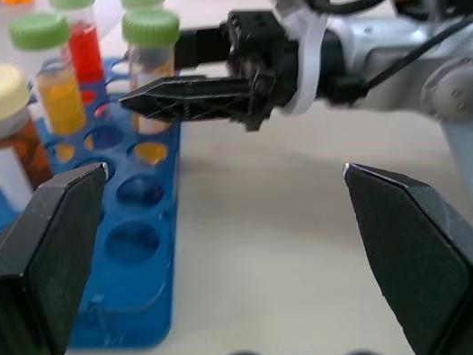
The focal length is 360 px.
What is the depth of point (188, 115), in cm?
23.0
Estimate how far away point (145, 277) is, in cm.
17.3
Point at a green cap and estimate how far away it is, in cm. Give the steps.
Location: (37, 31)
Opposite edges: (10, 36), (68, 26)
Apparent size = √((68 - 10)² + (36 - 26)²) = 59 px
True size ≈ 3.4 cm
Depth = focal length · true size / apparent size = 360 · 3.4 / 59 = 20.7 cm
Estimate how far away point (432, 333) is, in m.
0.067
